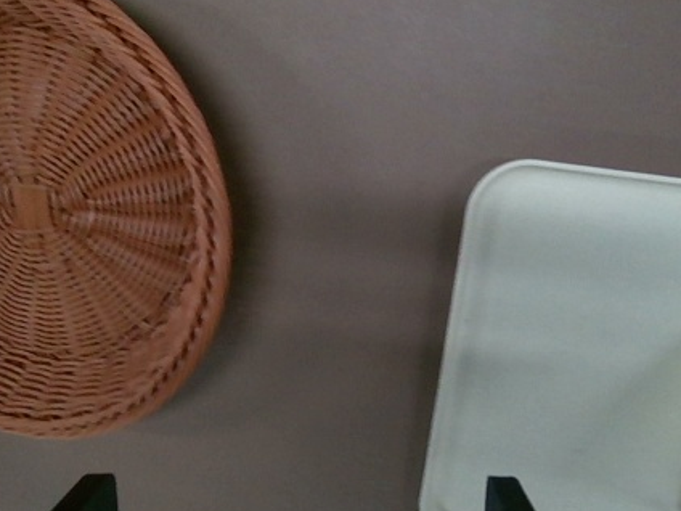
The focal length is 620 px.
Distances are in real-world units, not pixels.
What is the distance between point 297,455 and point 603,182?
26.9cm

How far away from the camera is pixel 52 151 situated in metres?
0.396

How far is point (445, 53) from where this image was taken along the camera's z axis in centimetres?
35.4

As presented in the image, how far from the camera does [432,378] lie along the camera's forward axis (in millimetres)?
402

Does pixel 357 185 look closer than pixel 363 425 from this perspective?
Yes

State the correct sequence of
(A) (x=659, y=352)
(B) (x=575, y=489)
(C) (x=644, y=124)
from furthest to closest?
(B) (x=575, y=489)
(A) (x=659, y=352)
(C) (x=644, y=124)

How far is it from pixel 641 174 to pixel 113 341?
0.350m

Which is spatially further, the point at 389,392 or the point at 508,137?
the point at 389,392

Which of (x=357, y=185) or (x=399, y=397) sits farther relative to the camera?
(x=399, y=397)

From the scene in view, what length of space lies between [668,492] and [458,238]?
8.43 inches

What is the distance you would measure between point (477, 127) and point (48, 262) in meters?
0.292

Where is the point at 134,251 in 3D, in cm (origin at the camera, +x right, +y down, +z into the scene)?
(-13.3, -0.2, 40.5)

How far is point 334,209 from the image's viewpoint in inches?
15.23

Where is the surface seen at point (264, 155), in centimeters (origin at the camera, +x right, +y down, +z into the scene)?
(-4.7, -6.1, 38.7)

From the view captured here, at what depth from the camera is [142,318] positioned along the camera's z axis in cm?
41.7

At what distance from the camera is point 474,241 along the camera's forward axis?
0.372 m

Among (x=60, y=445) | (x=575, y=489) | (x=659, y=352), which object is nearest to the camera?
(x=659, y=352)

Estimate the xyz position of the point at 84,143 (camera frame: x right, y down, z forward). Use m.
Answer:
(-0.158, -0.069, 0.390)

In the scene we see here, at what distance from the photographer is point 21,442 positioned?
1.583 feet

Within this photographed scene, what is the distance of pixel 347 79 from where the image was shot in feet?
1.205

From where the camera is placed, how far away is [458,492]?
0.416 meters

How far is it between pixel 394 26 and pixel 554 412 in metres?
0.254

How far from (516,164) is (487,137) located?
0.023 meters
